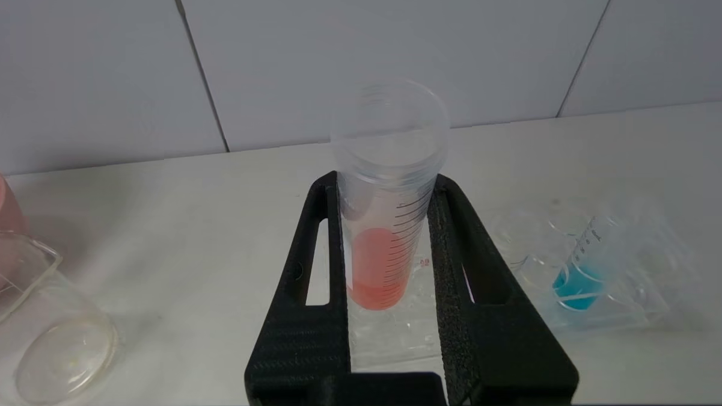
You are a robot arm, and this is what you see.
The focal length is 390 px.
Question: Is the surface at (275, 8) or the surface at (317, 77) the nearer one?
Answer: The surface at (275, 8).

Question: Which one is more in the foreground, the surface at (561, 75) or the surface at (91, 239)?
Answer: The surface at (91, 239).

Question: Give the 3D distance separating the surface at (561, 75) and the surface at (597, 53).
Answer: 4 cm.

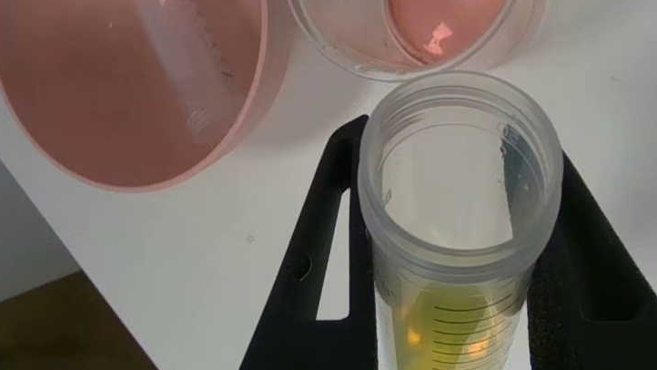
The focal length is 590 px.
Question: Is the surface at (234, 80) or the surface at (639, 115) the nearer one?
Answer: The surface at (639, 115).

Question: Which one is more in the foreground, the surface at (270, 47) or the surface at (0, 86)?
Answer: The surface at (270, 47).

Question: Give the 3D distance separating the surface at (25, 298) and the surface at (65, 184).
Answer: 136 cm.

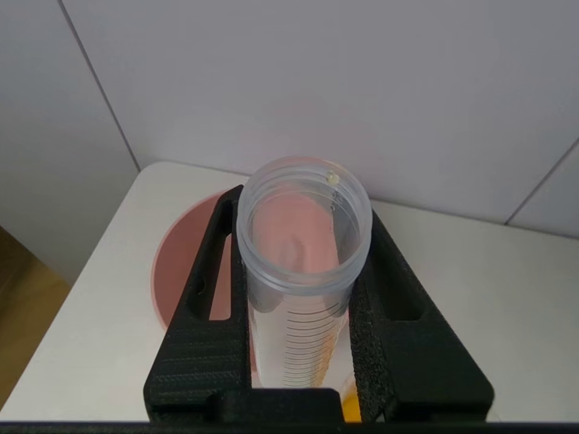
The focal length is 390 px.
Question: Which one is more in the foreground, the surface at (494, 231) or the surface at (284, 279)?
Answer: The surface at (284, 279).

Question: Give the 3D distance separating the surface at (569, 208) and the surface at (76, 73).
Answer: 46 cm.

